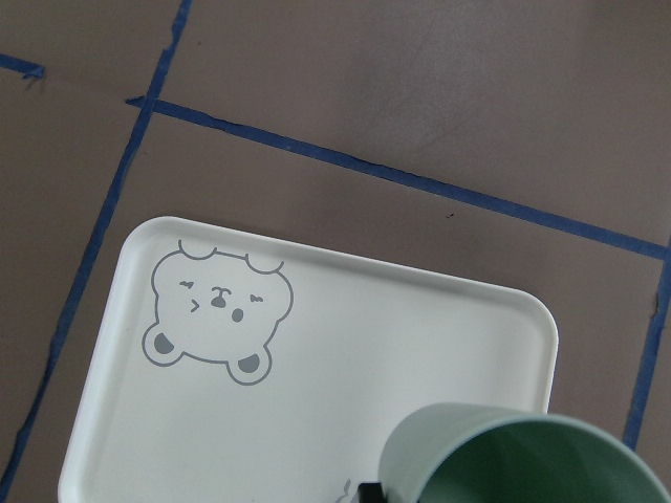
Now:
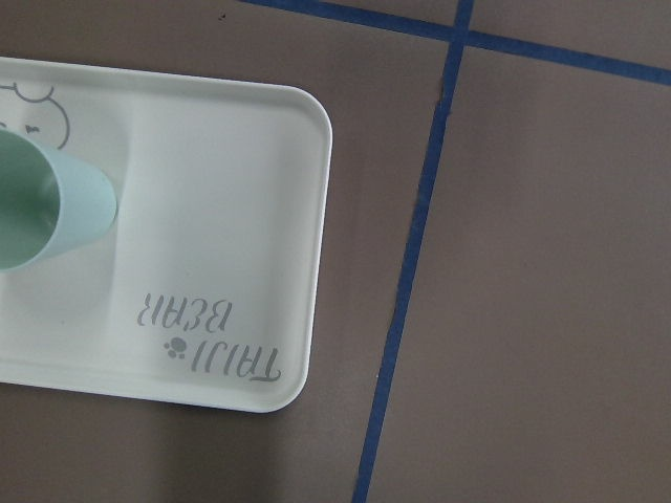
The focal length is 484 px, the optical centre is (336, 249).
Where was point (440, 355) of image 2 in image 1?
out of view
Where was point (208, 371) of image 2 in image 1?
out of view
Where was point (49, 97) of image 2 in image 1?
[278, 271]
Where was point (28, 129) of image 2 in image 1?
[253, 298]
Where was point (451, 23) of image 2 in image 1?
[665, 244]
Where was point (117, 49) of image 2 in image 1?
[349, 234]
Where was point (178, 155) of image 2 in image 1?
[396, 340]
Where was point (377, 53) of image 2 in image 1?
[596, 264]
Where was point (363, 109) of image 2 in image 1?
[580, 315]
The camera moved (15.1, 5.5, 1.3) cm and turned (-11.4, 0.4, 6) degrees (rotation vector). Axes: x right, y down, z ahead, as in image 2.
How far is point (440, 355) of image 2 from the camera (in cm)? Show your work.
In image 1: out of view, so can't triangulate
Depth by eye ~ 34.2 cm
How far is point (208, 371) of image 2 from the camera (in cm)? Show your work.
In image 1: out of view, so can't triangulate
Depth by eye ~ 34.5 cm
